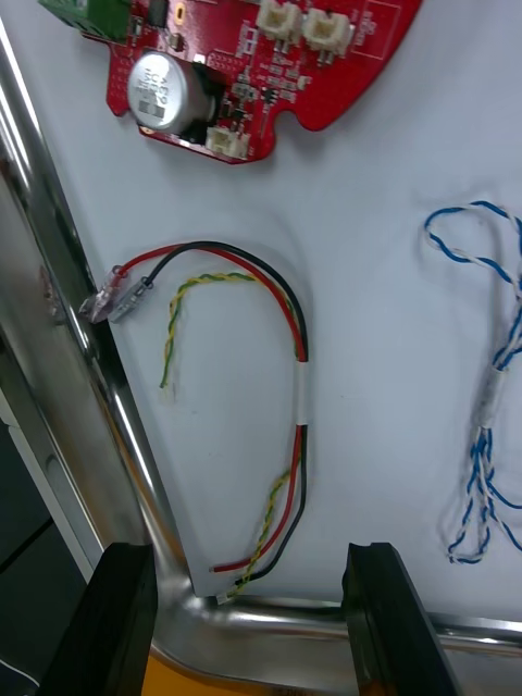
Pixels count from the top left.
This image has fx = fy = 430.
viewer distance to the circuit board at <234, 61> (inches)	4.0
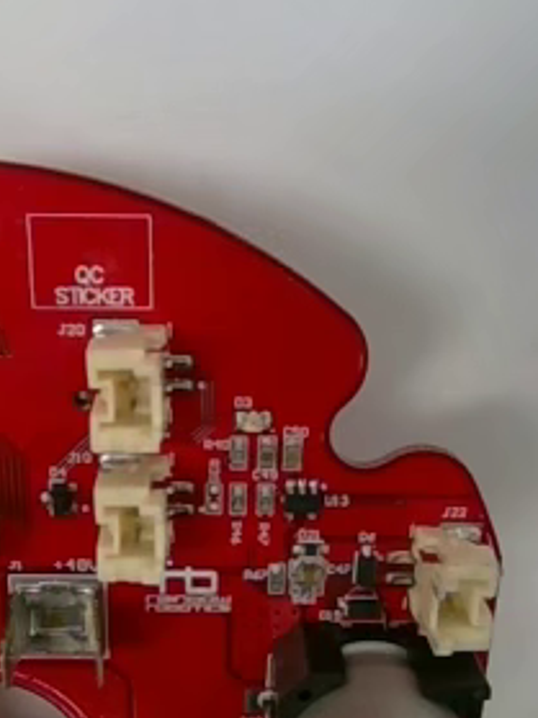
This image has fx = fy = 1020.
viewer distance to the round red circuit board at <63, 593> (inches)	3.5
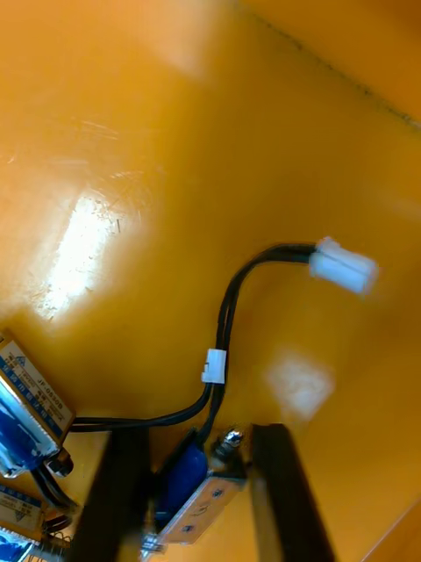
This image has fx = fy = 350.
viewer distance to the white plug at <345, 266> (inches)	3.4
